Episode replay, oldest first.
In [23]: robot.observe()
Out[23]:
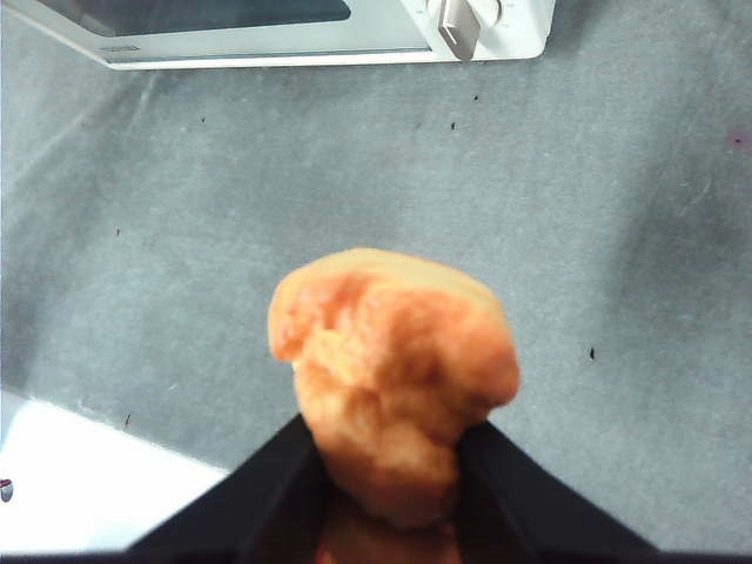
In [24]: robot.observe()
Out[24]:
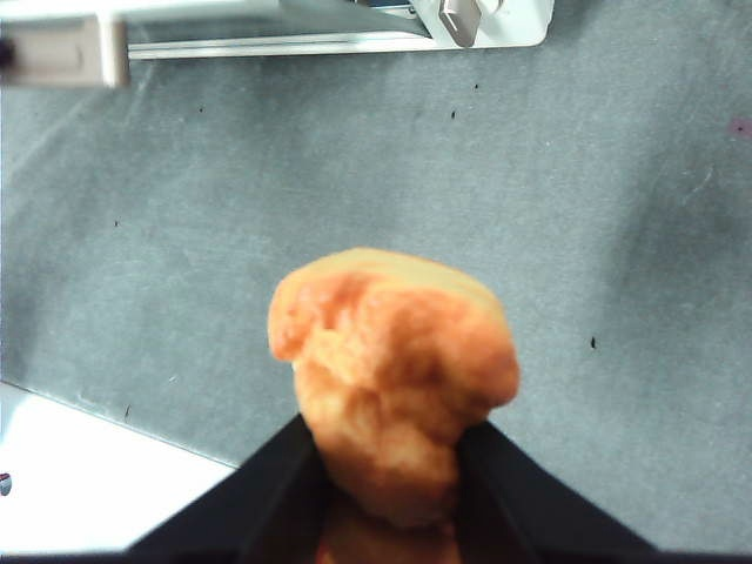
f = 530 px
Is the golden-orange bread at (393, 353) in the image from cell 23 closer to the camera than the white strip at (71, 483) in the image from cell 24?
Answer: yes
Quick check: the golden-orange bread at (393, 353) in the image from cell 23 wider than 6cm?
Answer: no
